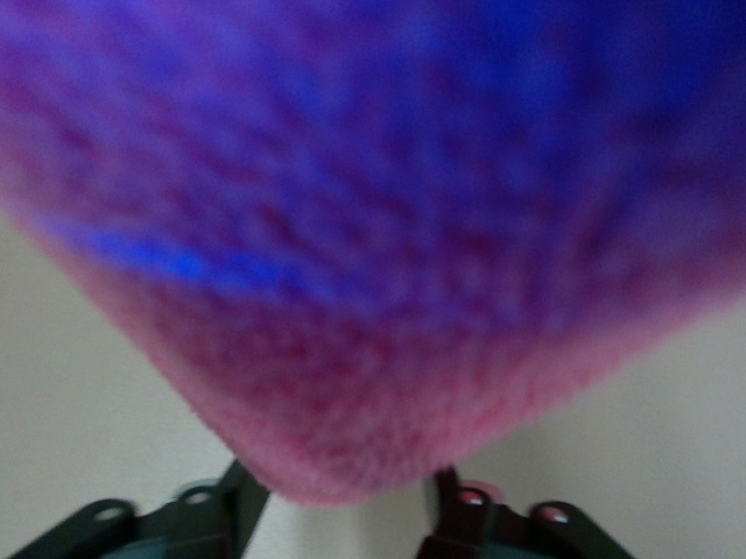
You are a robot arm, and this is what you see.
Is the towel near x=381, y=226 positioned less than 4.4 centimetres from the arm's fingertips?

Nope.

